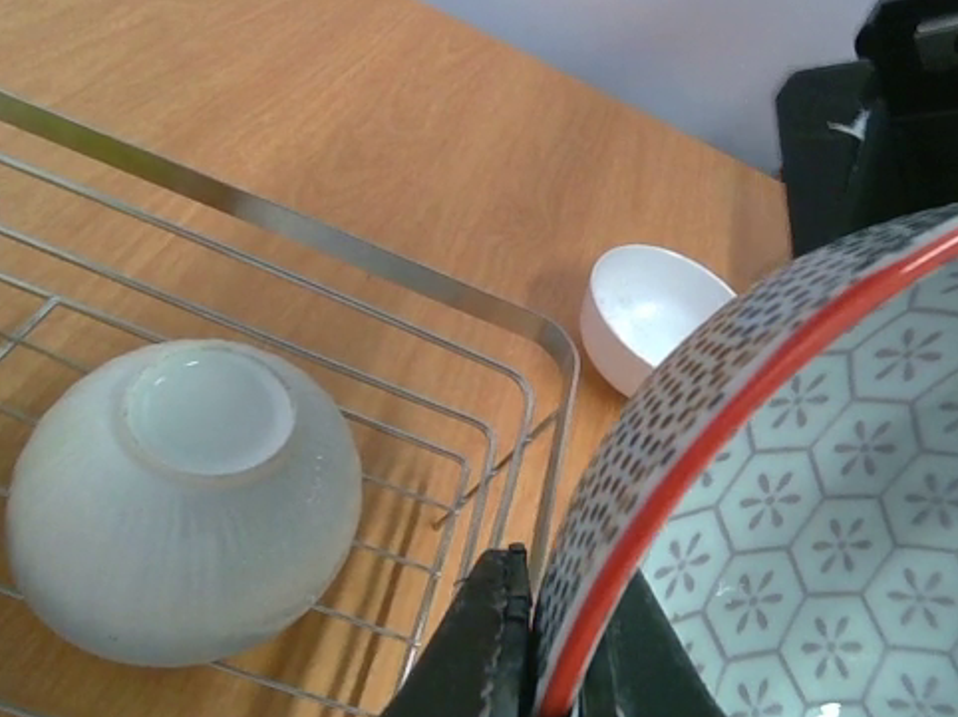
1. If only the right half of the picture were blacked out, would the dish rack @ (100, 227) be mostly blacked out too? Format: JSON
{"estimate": "no"}
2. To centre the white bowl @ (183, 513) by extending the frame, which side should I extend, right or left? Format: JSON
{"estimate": "left"}
